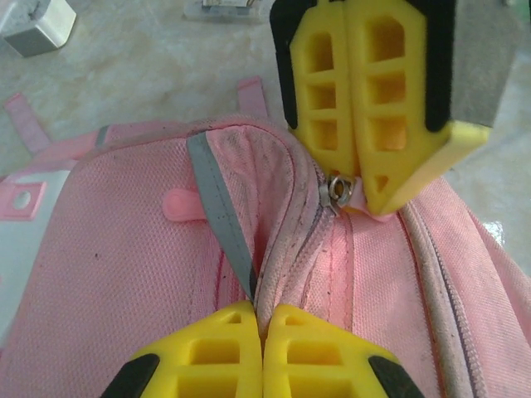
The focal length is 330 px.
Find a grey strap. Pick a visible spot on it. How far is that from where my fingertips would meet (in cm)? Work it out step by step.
Where the fingertips would meet: at (262, 320), depth ≈ 9.4 cm
Grey strap: at (217, 195), depth ≈ 11.3 cm
Ahead = object depth − fingertip depth = 11.3 − 9.4 = 1.9 cm
Right of the fingertips ≈ -1.5 cm
Down from the fingertips ≈ -3.6 cm
Distance = √(ahead² + right² + down²) = √(1.9² + (-1.5)² + (-3.6)²) = 4.3 cm
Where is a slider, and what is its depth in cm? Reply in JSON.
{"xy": [335, 191], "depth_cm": 10.1}
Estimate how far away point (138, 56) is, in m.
0.422
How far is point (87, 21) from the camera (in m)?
0.493
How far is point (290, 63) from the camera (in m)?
0.103
